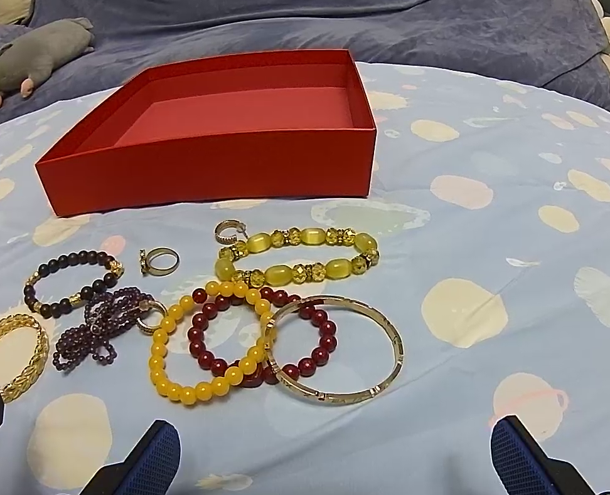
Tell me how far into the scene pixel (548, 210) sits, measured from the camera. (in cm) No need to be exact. ~25 cm.
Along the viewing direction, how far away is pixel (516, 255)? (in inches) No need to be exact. ~8 in.
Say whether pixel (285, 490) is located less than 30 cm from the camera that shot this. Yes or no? Yes.
